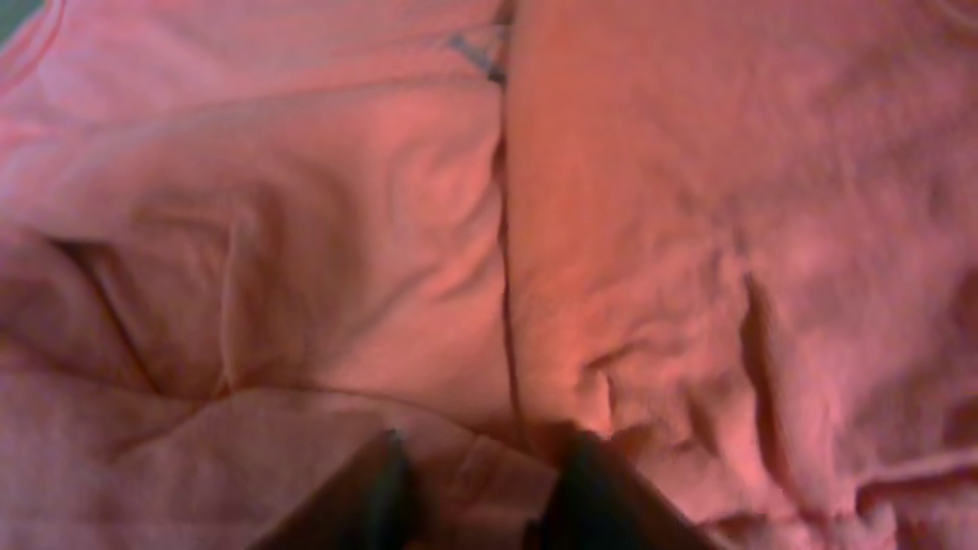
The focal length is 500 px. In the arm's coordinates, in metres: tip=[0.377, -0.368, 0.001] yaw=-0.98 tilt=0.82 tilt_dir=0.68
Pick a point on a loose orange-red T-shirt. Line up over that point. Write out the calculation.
Loose orange-red T-shirt: pixel (306, 229)
Going straight down, the gripper lands at: (485, 455)
Gap right in the image ≈ -0.046 m
Gap up in the image ≈ 0.054 m
Image right, in the arm's axes = (cos(yaw), sin(yaw)) = (cos(-0.98), sin(-0.98)) = (0.557, -0.830)
Image up, in the arm's axes = (-sin(yaw), cos(yaw)) = (0.830, 0.557)
Move = gap right · image right + gap up · image up = -0.046 · (0.557, -0.830) + 0.054 · (0.830, 0.557) = (0.019, 0.068) m
Goal = tip + move = (0.377, -0.368) + (0.019, 0.068) = (0.396, -0.300) m
Distance to move = √(0.019² + 0.068²) = 0.071 m
Lined up before moving (within 0.02 m)? 0.071 ≥ 0.02, so no
